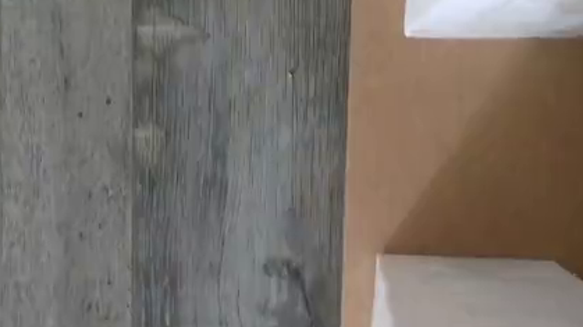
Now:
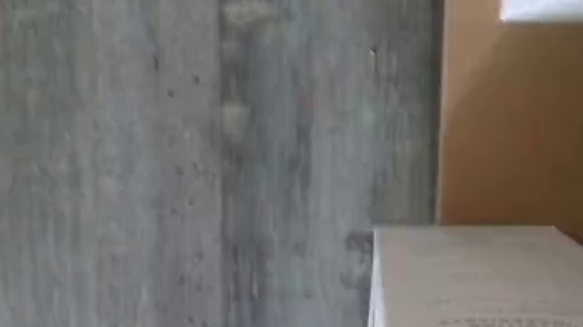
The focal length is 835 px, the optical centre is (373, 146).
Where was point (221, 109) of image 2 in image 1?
[134, 131]
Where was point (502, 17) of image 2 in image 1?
[406, 32]
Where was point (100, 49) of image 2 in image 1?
[10, 69]
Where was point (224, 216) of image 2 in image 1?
[136, 241]
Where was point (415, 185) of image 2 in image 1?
[333, 209]
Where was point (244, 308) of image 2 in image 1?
out of view
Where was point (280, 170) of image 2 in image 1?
[194, 193]
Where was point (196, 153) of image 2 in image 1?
[108, 176]
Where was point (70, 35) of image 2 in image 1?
out of view
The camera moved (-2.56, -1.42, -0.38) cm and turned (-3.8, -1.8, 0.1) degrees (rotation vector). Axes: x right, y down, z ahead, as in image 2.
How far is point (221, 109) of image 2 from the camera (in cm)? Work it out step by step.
Match in image 1: (134, 131)
Lens distortion: small
Without the rotation = (134, 131) rotated by (3.8, 1.8, -0.1) degrees = (161, 76)
Disparity in x = 161 - 221 = -60 px
Pixels from centre = 161 - 373 = -212 px
Depth = (focal length × move right - pixels from centre × move ahead) / disparity = (835 × (-2.56) - (-212) × (-0.38)) / (-60) = (-2137.6 - 80.56) / (-60) = -2218.16 / (-60) = 37.0 cm
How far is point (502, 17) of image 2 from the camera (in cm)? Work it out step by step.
Match in image 1: (406, 32)
Lens distortion: small
Without the rotation = (406, 32) rotated by (3.8, 1.8, -0.1) degrees = (433, -25)
Disparity in x = 433 - 502 = -69 px
Pixels from centre = 433 - 373 = 60 px
Depth = (focal length × move right - pixels from centre × move ahead) / disparity = (835 × (-2.56) - 60 × (-0.38)) / (-69) = (-2137.6 - (-22.8)) / (-69) = -2114.8 / (-69) = 30.6 cm
